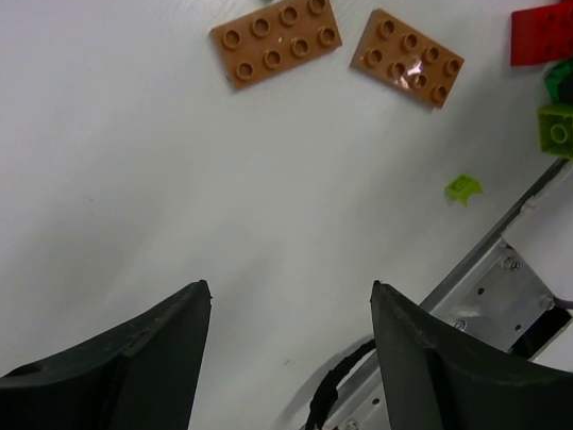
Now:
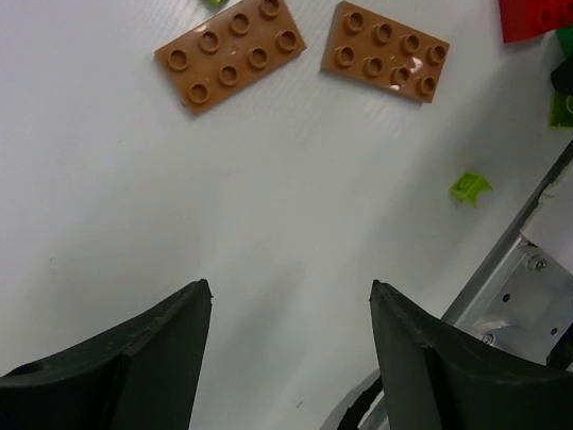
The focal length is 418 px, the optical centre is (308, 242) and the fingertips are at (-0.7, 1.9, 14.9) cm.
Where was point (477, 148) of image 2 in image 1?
[474, 154]
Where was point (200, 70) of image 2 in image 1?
[249, 51]
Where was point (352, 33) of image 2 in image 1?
[383, 38]
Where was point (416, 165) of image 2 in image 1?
[419, 162]
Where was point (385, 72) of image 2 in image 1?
[406, 76]
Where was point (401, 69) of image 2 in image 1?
[420, 76]
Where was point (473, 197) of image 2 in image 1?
[465, 197]
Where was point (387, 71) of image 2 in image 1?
[408, 76]
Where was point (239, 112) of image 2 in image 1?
[275, 92]
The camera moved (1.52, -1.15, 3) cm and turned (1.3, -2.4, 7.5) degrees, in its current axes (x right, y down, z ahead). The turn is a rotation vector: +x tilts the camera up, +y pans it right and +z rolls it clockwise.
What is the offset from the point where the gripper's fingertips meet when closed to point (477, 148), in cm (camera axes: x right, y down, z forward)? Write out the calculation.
In image 1: (474, 154)
Lens distortion: small
Corrected for the turn = (474, 154) rotated by (-1.3, 2.4, -7.5) degrees = (481, 140)
Parallax in y = 140 - 148 = -8 px, too small to triangulate
Estimated depth ≈ 25.2 cm
Right of the camera = (x - centre x) * depth / focal length = (477 - 308) * 25.2 / 418 = 10.2 cm
Down from the camera = (y - centre y) * depth / focal length = (148 - 242) * 25.2 / 418 = -5.7 cm
Offset = (right, down, depth) - fingertips = (10.2, -5.7, 25.2) - (-0.7, 1.9, 14.9) = (10.9, -7.6, 10.3) cm
Is that point where the fingertips would close? no
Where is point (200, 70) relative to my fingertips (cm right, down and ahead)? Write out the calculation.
In image 1: (249, 51)
Lens distortion: small
Corrected for the turn = (249, 51) rotated by (-1.3, 2.4, -7.5) degrees = (244, 71)
Parallax in x = 244 - 200 = 44 px
Pixels from centre = 244 - 308 = -64 px
Depth = (focal length * move right - pixels from centre * move ahead) / parallax = (418 * 1.52 - (-64) * 3) / 44 = (635.36 - (-192)) / 44 = 827.36 / 44 = 18.8 cm
Right of the camera = (x - centre x) * depth / focal length = (200 - 308) * 18.8 / 418 = -4.9 cm
Down from the camera = (y - centre y) * depth / focal length = (70 - 242) * 18.8 / 418 = -7.7 cm
Offset = (right, down, depth) - fingertips = (-4.9, -7.7, 18.8) - (-0.7, 1.9, 14.9) = (-4.2, -9.6, 3.9) cm
Is that point where the fingertips would close? no
